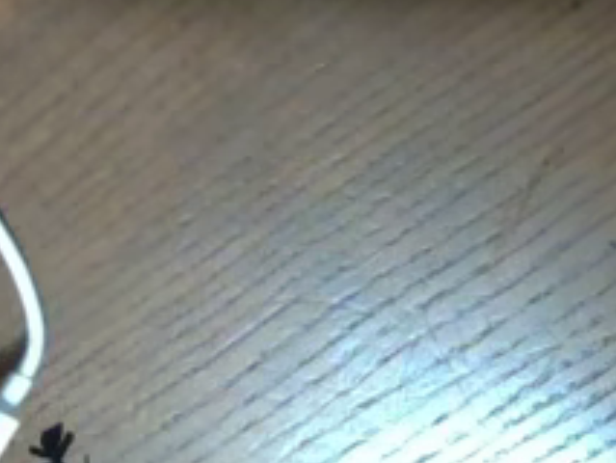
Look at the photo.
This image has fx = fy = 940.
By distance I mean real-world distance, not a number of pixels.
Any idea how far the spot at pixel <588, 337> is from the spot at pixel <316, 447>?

6 centimetres.

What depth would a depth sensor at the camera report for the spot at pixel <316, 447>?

20 centimetres.

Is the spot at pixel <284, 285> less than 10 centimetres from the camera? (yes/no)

No.

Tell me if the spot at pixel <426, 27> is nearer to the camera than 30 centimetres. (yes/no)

Yes.

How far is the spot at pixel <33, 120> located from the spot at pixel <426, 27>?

8 centimetres.

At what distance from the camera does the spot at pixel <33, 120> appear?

20 centimetres.

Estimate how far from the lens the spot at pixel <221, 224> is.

20 centimetres.

